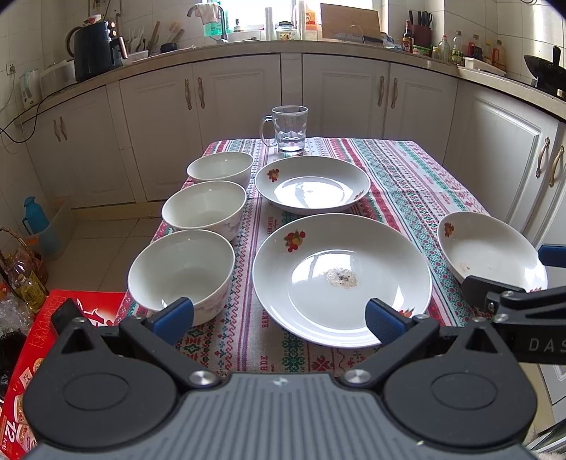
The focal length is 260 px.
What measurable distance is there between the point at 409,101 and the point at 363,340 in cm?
116.5

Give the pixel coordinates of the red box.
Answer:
[32, 340]

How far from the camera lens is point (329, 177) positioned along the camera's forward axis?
1.492 ft

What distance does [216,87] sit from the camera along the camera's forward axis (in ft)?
3.143

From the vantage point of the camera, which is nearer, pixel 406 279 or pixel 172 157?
pixel 406 279

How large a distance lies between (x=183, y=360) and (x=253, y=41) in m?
1.093

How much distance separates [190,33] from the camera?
1.127 meters

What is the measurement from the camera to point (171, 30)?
3.546 feet

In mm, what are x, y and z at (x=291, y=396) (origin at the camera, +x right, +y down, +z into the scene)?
(2, 34, 49)

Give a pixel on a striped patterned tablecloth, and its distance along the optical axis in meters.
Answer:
[400,184], 0.448 meters

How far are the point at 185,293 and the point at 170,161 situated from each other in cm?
109.2

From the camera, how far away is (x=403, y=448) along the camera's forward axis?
0.109 ft

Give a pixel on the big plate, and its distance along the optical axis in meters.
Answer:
[340, 280], 0.274 meters

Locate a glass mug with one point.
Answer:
[288, 129]

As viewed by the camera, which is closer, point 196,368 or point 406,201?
point 196,368

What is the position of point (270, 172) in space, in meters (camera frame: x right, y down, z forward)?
(-0.018, -0.113, 0.442)

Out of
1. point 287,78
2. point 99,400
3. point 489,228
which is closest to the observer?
point 99,400

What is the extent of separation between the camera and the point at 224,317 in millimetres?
249

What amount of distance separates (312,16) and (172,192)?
1.274m

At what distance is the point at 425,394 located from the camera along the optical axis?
0.151 ft

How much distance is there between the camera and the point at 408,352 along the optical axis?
68 millimetres
